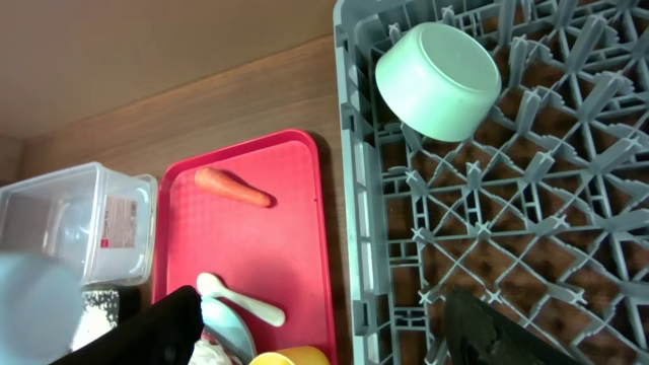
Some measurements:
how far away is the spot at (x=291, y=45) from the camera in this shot approximately 19.9 in
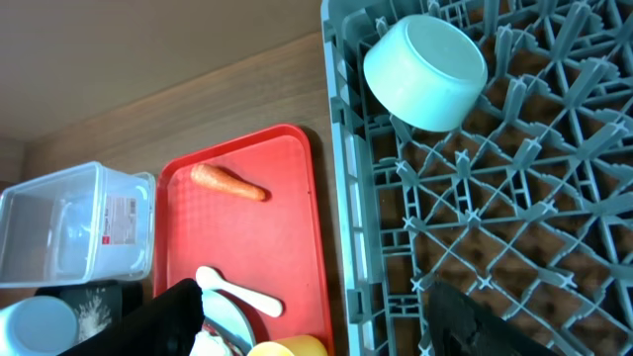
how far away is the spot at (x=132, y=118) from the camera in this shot approximately 25.5 in
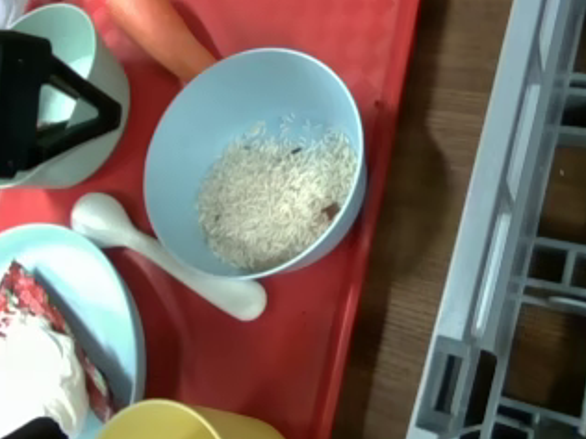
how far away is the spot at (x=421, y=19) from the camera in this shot approximately 13.0 in
